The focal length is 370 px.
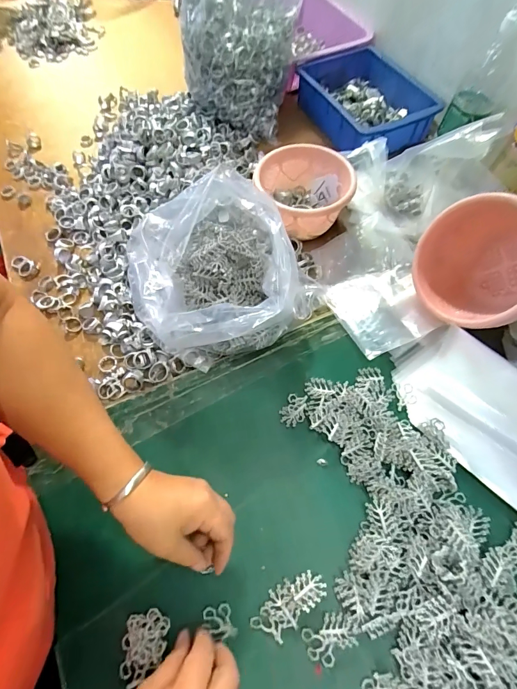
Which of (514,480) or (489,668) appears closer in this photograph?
(489,668)

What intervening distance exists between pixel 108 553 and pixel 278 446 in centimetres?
21.1

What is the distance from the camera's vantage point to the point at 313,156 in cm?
58.3

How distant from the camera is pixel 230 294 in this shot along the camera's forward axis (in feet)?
1.50

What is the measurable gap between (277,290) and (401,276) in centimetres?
23.1

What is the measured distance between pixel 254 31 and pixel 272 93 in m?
0.09

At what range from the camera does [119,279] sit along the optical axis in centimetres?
54.6

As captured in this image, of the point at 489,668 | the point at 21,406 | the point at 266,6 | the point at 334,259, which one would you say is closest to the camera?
the point at 21,406

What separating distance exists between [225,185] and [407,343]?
0.959ft

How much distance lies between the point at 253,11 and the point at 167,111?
0.22m

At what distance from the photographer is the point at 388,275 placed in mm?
540

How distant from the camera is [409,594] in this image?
1.201 ft

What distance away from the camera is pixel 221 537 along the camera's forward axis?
0.33 meters

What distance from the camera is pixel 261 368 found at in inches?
19.05

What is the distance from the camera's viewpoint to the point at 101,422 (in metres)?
0.32

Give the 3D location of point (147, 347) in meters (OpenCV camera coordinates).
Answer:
(-0.149, 0.003, 0.495)

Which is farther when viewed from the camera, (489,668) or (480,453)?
(480,453)

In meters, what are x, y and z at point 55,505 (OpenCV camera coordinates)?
(-0.223, 0.177, 0.404)

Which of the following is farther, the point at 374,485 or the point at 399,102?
the point at 399,102

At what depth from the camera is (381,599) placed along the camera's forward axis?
36.5cm

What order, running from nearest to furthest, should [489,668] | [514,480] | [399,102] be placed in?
[489,668] → [514,480] → [399,102]

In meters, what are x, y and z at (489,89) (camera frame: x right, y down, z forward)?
(0.338, -0.374, 0.551)

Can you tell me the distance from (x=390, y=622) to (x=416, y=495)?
119 millimetres
